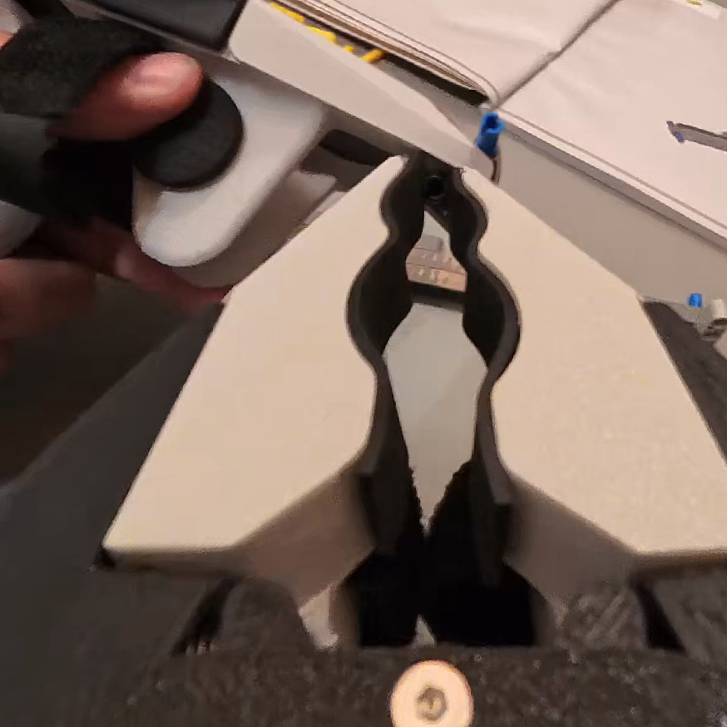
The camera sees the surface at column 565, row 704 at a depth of 5 centimeters.
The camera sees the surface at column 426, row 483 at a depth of 21 centimeters.
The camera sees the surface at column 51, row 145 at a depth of 13 centimeters.
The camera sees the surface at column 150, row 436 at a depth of 8 centimeters.
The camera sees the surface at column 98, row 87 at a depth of 13 centimeters.
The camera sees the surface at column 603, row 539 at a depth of 7 centimeters.
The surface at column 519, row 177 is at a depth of 28 centimeters.
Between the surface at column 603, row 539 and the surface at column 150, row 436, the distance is 5 centimeters.
